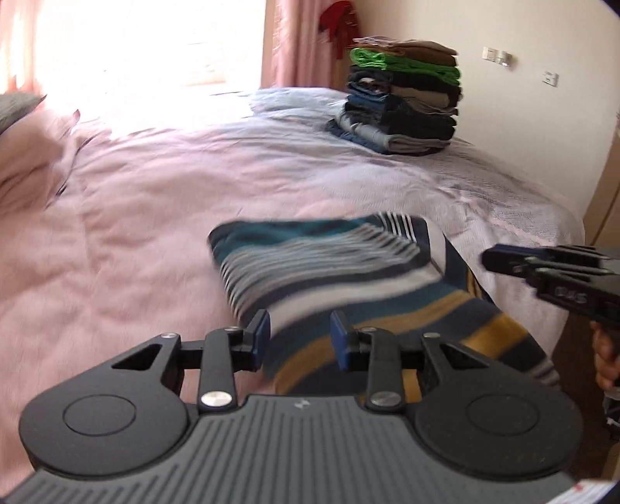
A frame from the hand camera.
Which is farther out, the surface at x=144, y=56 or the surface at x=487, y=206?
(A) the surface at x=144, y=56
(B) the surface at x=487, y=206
A
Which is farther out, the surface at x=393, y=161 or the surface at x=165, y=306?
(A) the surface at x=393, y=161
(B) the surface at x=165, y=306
A
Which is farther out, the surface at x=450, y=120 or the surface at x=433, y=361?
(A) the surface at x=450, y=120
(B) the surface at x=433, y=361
A
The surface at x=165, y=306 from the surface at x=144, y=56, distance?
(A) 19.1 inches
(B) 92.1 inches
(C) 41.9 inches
B
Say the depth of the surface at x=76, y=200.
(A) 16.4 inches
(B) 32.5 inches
A
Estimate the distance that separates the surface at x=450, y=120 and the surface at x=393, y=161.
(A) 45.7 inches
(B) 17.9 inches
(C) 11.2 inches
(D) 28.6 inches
C
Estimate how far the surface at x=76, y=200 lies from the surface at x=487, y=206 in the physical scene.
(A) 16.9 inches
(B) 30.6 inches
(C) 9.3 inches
B
